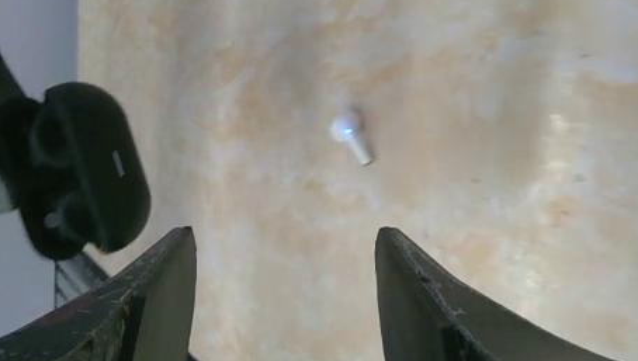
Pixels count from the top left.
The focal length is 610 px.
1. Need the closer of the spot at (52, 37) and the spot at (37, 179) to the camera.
The spot at (37, 179).
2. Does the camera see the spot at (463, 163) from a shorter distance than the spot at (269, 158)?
Yes.
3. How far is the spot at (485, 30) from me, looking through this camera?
Roughly 26.6 cm.
